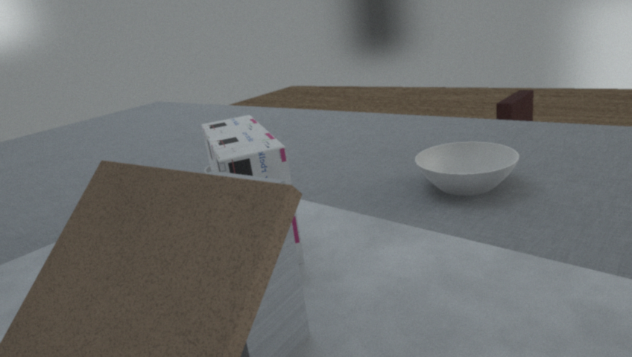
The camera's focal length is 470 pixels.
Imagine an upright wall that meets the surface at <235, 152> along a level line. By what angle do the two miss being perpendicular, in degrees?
0 deg
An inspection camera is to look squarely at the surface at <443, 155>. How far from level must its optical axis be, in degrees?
32 deg
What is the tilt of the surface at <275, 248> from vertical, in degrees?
0 deg
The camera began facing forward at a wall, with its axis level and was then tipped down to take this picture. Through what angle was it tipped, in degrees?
20 deg
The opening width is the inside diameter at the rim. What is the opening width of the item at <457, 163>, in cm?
8 cm
